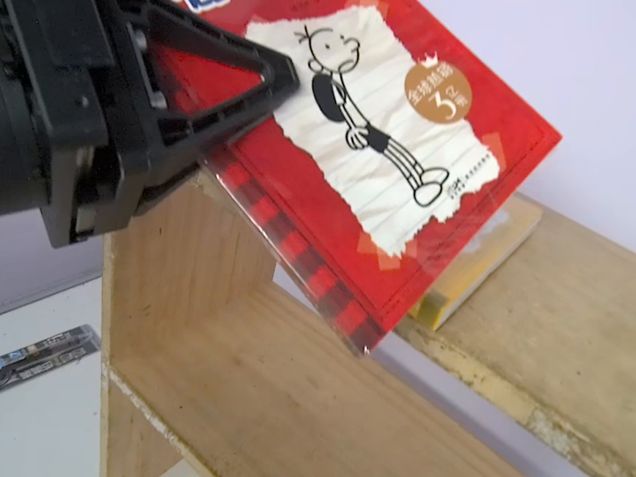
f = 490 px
Would you say the surface at (607, 326) or the surface at (235, 402) is farther from the camera? Use a full sentence. Answer: Depth comparison of the surface at (607, 326) and the surface at (235, 402): the farther is the surface at (235, 402).
Say how far the surface at (5, 373) is from the surface at (494, 305). Use a full sentence. Answer: The straight-line distance between the surface at (5, 373) and the surface at (494, 305) is 25.4 inches.
Relative to the camera, is the surface at (5, 373) nearer than the surface at (350, 62)? Answer: No.
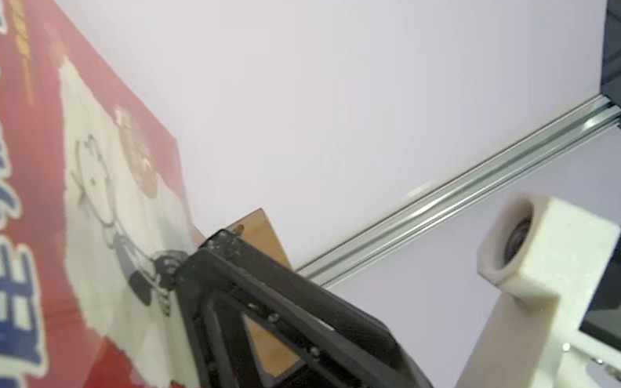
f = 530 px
Would you say the surface at (601, 284) or the surface at (12, 254) is farther from the camera? Use a full sentence. Answer: Depth comparison of the surface at (601, 284) and the surface at (12, 254): the farther is the surface at (601, 284).
Say how far the surface at (271, 137) is from the surface at (288, 102). Use a full sentence. Answer: The straight-line distance between the surface at (271, 137) and the surface at (288, 102) is 1.8 inches.
Relative to the camera, is the surface at (546, 37) nearer than the surface at (288, 102)? Answer: No.
